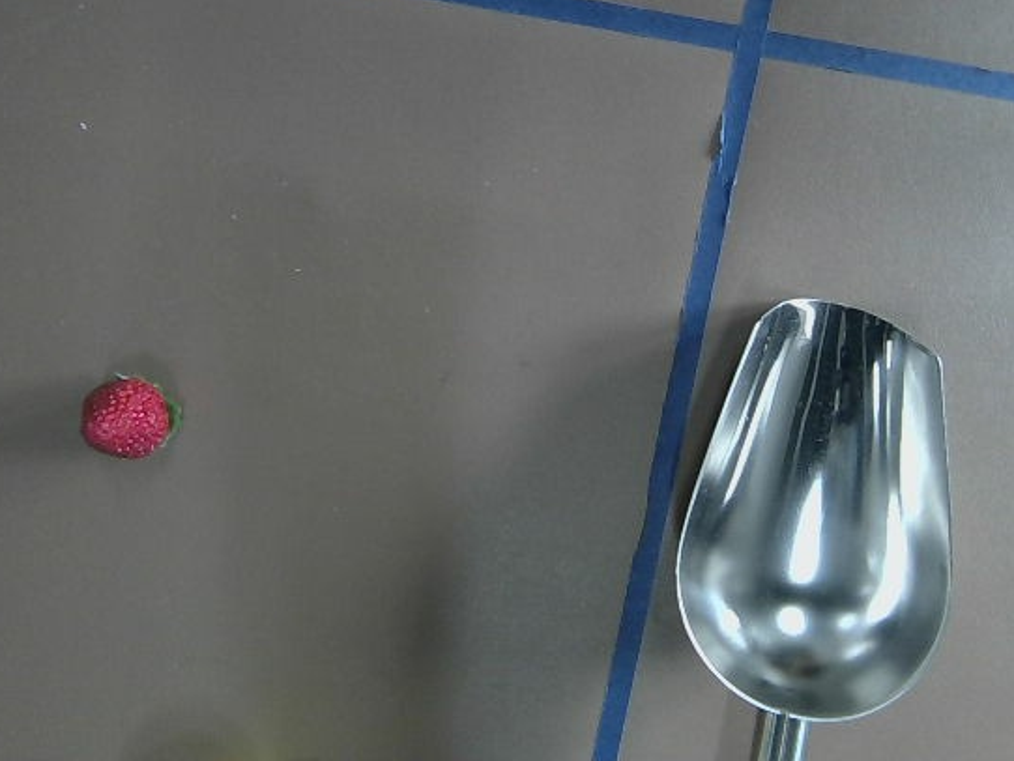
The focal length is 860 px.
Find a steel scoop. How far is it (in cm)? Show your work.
Position in the image: (822, 498)
Endpoints: (771, 717), (887, 322)
Apparent span = √((887 - 771)² + (717 - 322)²) = 412 px
Real span ≈ 15.2 cm
Distance from the camera = focal length · real span / apparent span = 860 · 15.2 / 412 = 31.7 cm
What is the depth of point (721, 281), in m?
0.338
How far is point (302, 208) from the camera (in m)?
0.341
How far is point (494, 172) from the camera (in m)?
0.337
